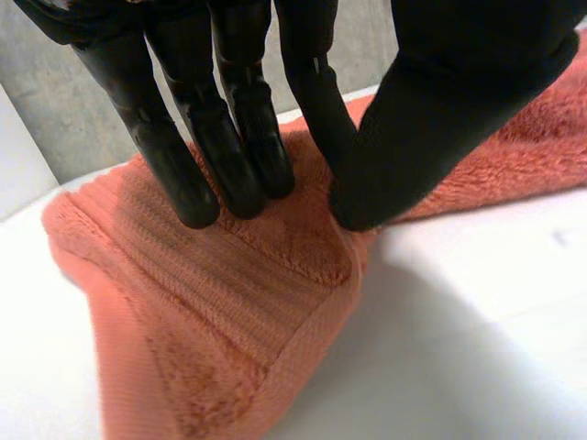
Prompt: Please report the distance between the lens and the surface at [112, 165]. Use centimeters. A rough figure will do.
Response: It's 59 centimeters away.

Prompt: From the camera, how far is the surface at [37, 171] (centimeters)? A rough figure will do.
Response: 53 centimeters, roughly.

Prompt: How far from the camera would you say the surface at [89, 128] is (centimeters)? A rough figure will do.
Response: Maybe 56 centimeters.

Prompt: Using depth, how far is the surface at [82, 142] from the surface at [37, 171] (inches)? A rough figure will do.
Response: The distance is about 3 inches.

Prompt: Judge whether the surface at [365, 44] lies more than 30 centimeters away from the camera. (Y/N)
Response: Y

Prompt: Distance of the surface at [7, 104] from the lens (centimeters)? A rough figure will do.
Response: It's roughly 52 centimeters from the lens.

